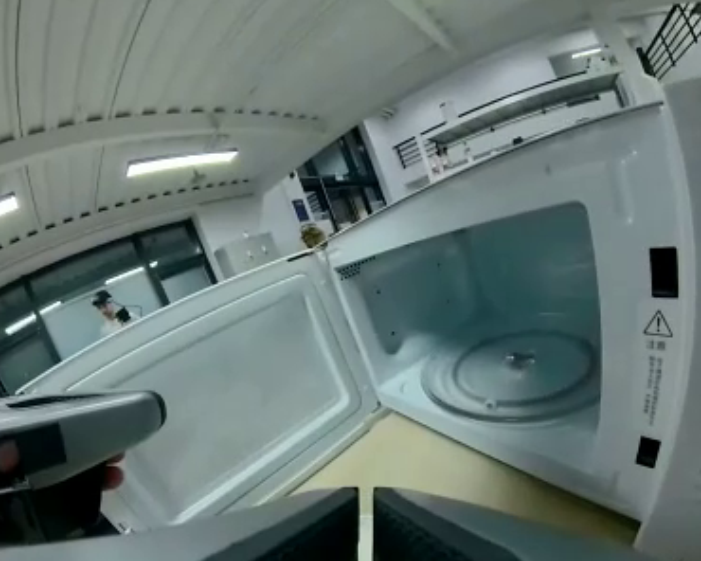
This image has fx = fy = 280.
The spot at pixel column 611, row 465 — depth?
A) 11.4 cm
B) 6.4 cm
A
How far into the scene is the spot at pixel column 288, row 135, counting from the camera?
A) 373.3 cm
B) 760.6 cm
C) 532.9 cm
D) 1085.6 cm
A
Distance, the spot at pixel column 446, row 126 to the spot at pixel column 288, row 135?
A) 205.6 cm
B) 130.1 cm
A
